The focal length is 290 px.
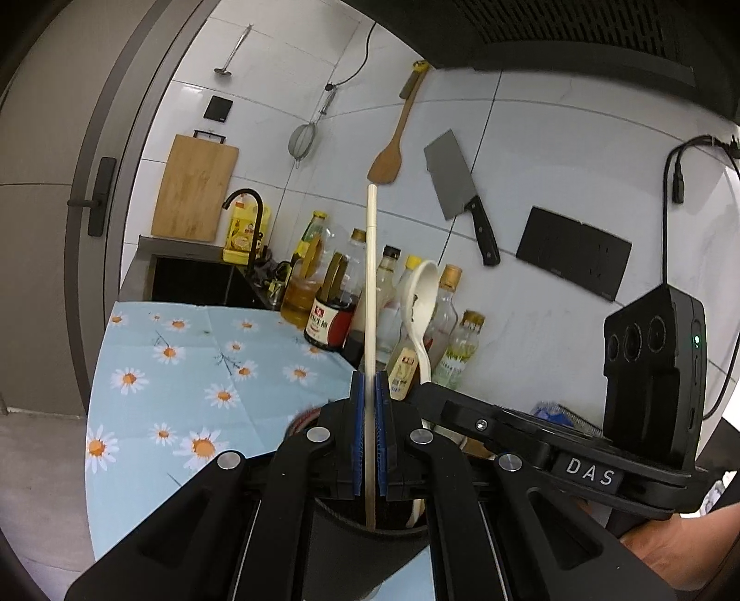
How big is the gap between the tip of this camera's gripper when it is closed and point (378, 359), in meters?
0.393

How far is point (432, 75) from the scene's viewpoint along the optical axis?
519mm

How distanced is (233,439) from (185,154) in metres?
0.932

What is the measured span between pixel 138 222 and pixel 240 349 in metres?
0.736

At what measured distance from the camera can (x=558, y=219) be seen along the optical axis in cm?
34.4

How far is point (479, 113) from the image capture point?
438 mm

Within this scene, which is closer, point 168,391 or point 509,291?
point 168,391

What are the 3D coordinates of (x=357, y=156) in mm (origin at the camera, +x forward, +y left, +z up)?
(702, 39, 417)

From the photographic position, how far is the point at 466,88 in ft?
1.490

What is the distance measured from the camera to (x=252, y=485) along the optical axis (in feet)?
0.204

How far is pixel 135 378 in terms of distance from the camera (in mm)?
288

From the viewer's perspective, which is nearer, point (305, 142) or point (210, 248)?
point (305, 142)

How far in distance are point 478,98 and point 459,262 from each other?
35.8cm

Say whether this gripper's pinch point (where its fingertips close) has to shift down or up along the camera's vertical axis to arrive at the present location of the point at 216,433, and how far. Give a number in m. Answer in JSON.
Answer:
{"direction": "down", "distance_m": 0.114}

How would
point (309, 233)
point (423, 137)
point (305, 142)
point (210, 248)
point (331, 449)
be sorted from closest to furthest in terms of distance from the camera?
point (331, 449), point (423, 137), point (309, 233), point (305, 142), point (210, 248)

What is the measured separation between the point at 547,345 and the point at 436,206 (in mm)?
323

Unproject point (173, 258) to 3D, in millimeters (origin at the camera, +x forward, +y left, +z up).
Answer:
(784, 667, 172)

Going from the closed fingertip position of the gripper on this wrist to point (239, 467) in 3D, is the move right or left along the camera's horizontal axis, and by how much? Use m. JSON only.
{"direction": "left", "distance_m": 0.035}

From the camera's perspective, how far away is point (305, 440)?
0.248ft

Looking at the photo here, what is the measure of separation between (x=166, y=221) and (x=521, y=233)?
1041 mm

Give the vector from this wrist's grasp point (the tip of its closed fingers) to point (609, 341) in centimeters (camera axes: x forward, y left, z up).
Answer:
(1.3, -16.2, 1.3)

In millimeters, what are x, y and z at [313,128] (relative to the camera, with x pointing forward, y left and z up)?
(836, 203, 629)

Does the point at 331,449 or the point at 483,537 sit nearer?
the point at 483,537

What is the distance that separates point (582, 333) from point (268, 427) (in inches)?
17.49

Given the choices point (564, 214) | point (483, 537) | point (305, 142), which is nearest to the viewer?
point (483, 537)

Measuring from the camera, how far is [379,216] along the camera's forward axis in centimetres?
62.9

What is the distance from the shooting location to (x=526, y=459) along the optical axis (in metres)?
0.086
